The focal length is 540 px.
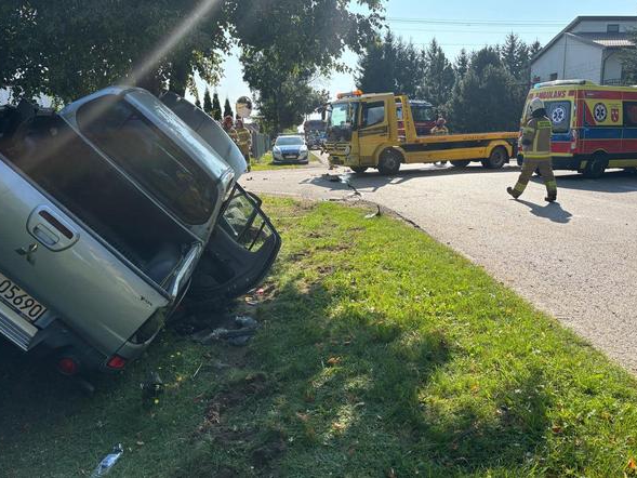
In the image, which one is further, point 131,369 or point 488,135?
point 488,135

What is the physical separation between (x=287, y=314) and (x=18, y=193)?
100.0 inches

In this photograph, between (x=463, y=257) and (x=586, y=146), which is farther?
(x=586, y=146)

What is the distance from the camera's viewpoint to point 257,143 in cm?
3175

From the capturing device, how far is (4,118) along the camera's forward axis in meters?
4.40

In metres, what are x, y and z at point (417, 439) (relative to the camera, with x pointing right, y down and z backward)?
(0.53, 1.06, -2.85)

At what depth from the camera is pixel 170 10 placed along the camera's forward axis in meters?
6.61

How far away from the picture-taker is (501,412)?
2.95m

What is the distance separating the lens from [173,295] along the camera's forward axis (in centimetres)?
341

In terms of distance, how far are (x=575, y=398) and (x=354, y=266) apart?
3.29m

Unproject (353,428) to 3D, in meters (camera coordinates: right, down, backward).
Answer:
(0.19, 1.05, -3.00)

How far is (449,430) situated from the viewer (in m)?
2.85

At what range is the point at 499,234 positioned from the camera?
7.50 m

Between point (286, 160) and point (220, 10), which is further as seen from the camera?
point (286, 160)

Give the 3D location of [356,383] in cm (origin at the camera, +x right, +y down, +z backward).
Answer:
(24, 93, -348)

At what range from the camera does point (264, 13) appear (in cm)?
738

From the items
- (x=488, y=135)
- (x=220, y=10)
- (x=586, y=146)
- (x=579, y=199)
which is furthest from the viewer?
(x=488, y=135)

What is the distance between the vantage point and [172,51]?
6.84 meters

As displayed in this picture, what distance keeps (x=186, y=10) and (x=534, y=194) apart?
8.02 m

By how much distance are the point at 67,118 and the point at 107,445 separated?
8.34ft

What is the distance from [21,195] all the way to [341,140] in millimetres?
14168

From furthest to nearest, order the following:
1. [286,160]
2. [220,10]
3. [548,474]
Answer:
1. [286,160]
2. [220,10]
3. [548,474]

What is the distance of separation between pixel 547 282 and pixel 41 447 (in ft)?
14.7
